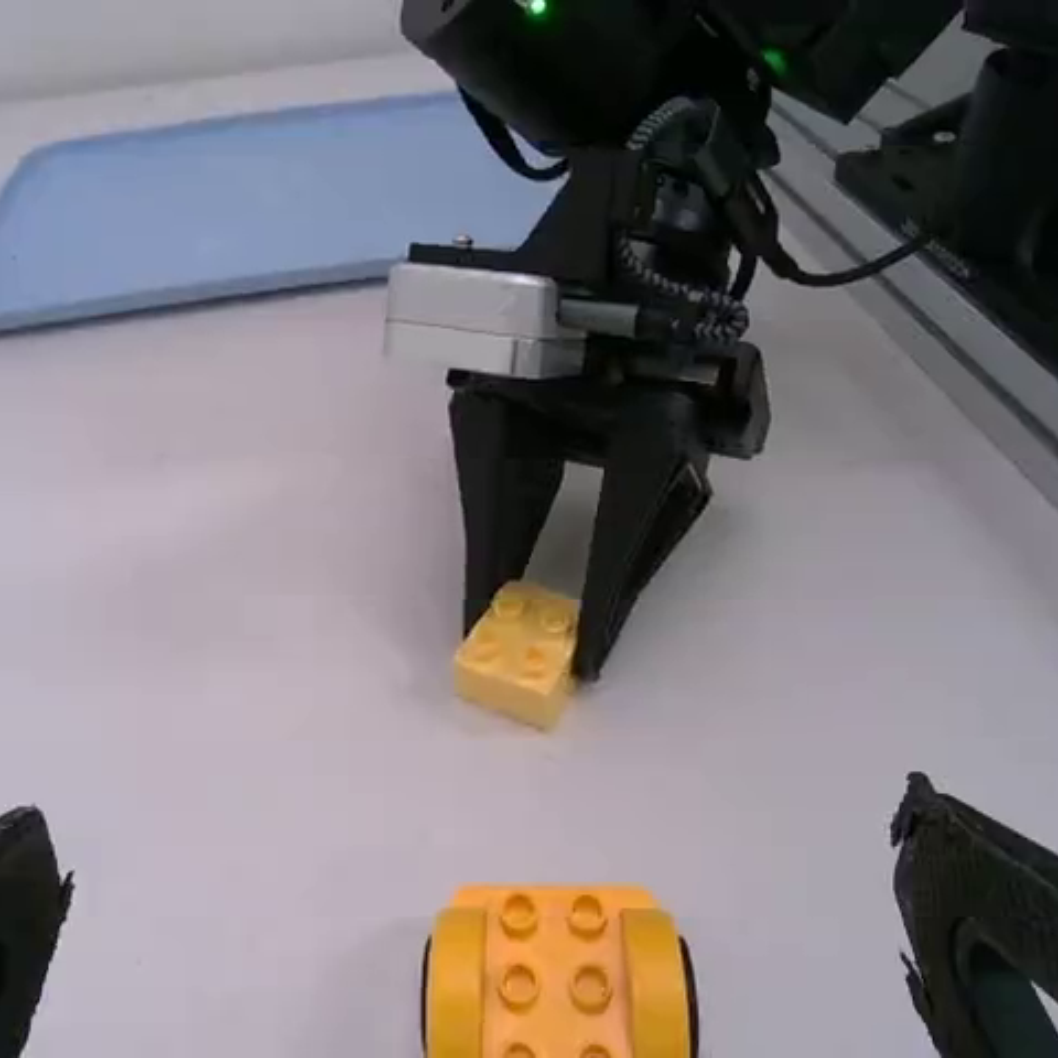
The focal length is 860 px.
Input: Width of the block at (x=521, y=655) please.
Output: 3 centimeters
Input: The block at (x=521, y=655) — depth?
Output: 26 centimeters
